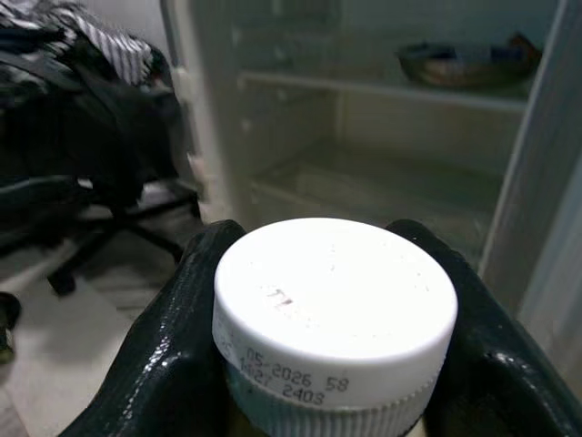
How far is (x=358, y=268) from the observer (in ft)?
0.205

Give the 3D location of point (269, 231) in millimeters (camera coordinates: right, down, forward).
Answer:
(-4, 3, 70)

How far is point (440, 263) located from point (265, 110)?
0.590 m

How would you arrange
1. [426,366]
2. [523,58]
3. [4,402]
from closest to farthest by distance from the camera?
[426,366] < [523,58] < [4,402]

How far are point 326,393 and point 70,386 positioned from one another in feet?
3.475

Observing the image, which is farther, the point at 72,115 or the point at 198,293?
the point at 72,115

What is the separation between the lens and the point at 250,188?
643 millimetres

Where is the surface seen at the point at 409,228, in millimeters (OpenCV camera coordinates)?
(27, 3, 82)

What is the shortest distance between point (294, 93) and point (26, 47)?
68.7 centimetres

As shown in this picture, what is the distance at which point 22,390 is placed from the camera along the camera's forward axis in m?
0.878

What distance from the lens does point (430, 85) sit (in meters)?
0.391

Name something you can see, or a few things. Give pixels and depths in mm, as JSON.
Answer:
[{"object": "dated cap", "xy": [335, 304], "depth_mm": 56}]

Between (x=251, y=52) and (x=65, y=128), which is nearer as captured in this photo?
(x=251, y=52)

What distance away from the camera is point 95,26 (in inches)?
38.74

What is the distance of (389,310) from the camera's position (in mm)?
56

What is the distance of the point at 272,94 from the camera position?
2.049ft

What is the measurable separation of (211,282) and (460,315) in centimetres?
4.3

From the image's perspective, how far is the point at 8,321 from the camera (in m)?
1.048
